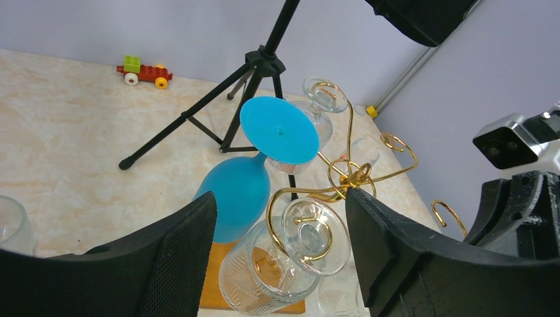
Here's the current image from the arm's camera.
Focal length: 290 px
[request] If the photo is trimmed a little at a time from the top, which of the blue goblet @ x=279, y=129 or the tripod @ x=263, y=66 gets cut off first?
[reply] the tripod
[request] Would the tripod @ x=263, y=66 need a longer hook than the blue goblet @ x=279, y=129 to pull it in to the camera?
[reply] yes
[request] When painting this scene from back to front, would the blue goblet @ x=279, y=129 be painted before the tripod @ x=263, y=66?
[reply] no
